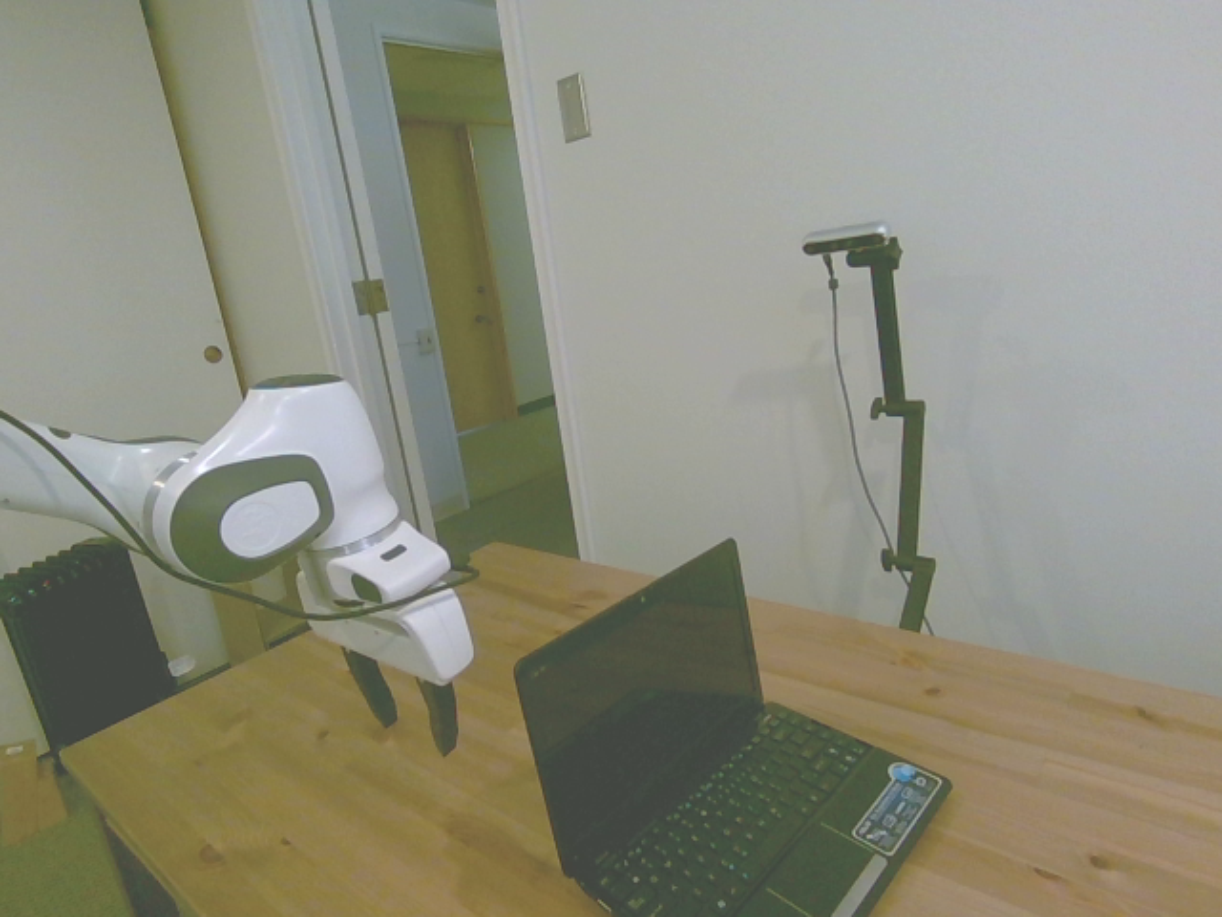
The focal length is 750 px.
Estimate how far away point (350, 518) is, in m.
0.590
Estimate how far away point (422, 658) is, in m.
0.603
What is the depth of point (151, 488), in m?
0.530
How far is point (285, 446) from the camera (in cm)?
54.6
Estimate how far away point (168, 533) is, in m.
0.503
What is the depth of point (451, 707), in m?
0.661
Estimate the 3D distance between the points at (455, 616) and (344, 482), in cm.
13.7
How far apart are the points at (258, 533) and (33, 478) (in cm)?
15.7
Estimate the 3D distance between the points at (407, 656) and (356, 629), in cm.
6.9
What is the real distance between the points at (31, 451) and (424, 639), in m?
0.297
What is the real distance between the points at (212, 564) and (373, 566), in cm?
11.7
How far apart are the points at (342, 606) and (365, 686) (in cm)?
12.2
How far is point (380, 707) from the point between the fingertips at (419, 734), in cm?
4.6
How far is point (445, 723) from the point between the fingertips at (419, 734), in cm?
6.2
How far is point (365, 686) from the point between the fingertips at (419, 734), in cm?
6.7
